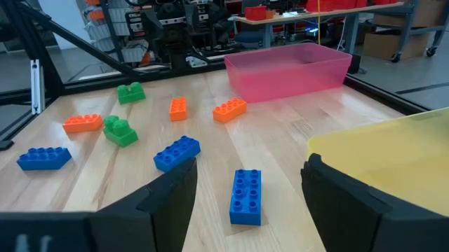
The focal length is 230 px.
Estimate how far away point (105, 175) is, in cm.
32.0
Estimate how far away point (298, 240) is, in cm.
21.2
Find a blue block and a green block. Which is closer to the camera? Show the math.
Blue block: pixel (245, 207), depth ~ 22.9 cm
Green block: pixel (121, 134), depth ~ 37.3 cm
Compare the depths: 22.9 < 37.3
Answer: blue block
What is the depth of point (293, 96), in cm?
48.2
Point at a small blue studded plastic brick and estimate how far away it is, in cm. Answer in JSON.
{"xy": [43, 158], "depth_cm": 33.8}
